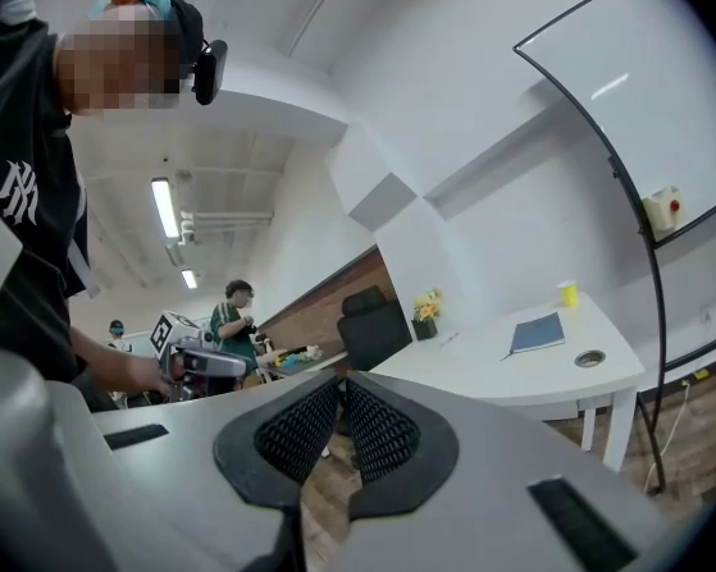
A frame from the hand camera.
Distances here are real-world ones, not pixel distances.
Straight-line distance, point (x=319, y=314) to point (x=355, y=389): 2.24 m.
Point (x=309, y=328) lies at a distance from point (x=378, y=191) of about 2.02 m.
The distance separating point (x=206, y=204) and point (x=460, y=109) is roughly 2.98 m.
